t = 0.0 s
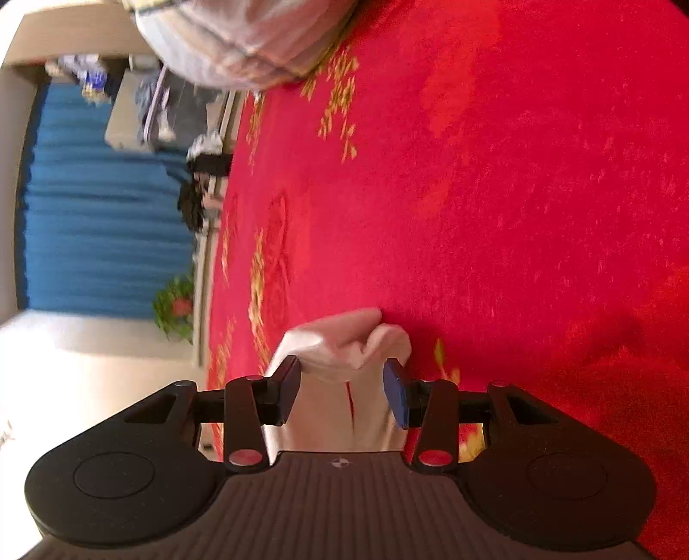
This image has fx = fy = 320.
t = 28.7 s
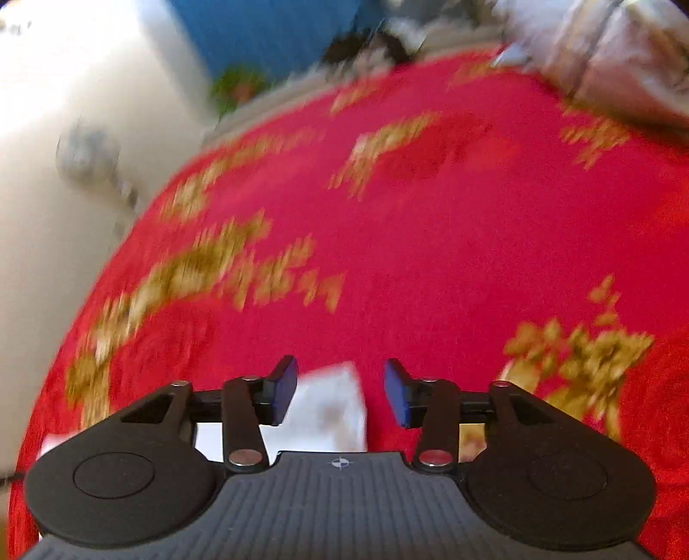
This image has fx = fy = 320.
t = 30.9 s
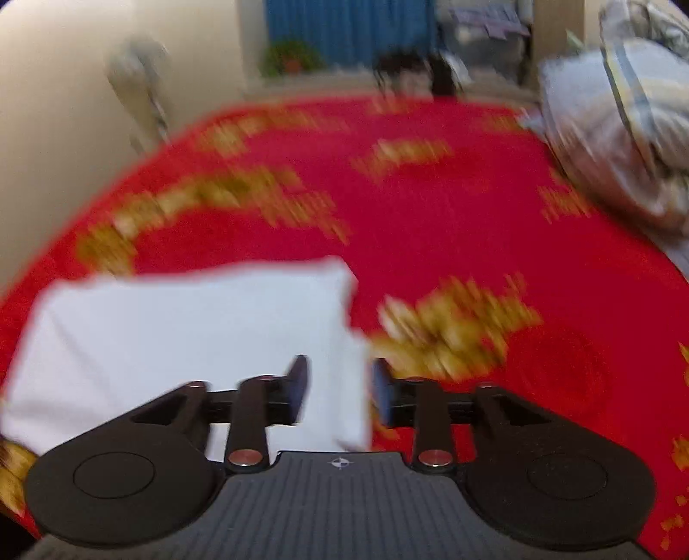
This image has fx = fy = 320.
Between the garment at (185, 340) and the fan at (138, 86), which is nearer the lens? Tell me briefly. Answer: The garment is nearer the lens.
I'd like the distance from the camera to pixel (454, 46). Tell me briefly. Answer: Somewhere near 1.60 metres.
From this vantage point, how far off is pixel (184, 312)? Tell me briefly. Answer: About 0.36 metres.
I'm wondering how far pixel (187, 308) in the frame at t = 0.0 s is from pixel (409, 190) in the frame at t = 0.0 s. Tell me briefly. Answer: I'd say 2.24 metres.
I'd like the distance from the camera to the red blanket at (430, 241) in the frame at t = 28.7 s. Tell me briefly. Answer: 0.34 metres.
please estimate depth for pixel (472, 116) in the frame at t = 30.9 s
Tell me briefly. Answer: It's roughly 1.11 metres from the lens.
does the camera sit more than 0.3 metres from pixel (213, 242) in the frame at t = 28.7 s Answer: Yes
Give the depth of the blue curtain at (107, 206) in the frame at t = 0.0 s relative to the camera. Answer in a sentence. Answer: The camera is 1.91 metres from the blue curtain at (107, 206) in the frame at t = 0.0 s.
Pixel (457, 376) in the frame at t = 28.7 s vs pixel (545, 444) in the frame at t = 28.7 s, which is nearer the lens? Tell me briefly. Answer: It's pixel (545, 444) in the frame at t = 28.7 s.
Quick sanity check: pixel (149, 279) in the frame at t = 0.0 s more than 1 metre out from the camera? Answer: Yes
